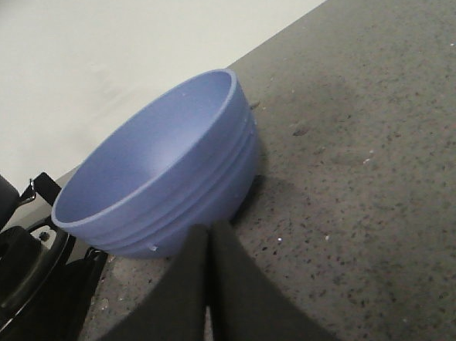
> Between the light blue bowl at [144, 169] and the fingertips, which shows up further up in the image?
The light blue bowl at [144, 169] is further up in the image.
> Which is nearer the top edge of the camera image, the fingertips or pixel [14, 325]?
The fingertips are nearer the top of the camera image than pixel [14, 325].
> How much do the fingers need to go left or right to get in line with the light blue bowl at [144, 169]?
It's 5.5 centimetres to the left.
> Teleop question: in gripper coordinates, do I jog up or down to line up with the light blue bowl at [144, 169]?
Go down.
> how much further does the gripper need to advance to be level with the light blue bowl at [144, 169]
Around 19.7 centimetres to go.
